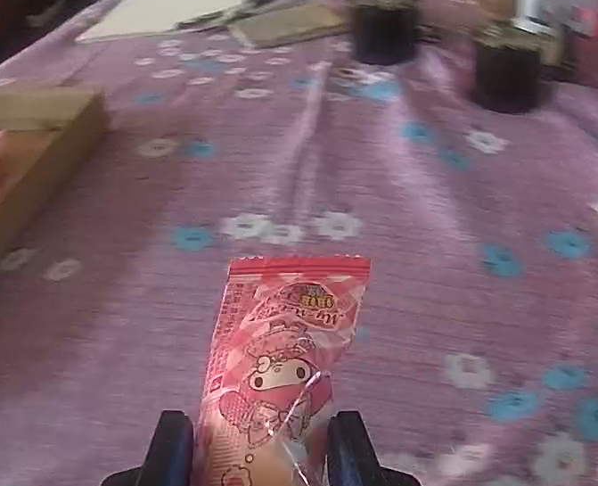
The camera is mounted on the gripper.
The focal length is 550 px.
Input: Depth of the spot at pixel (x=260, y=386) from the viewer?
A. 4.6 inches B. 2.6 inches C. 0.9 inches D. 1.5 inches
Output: A
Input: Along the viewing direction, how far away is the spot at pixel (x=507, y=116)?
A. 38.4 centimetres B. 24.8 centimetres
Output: A
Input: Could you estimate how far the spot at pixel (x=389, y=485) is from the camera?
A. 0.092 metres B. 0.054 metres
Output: A
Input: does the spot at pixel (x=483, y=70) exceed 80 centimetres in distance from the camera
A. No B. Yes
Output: A
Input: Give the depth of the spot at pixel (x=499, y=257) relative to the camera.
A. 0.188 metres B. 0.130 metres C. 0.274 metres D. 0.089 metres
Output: C
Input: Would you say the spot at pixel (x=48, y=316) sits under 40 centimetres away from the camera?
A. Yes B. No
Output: A
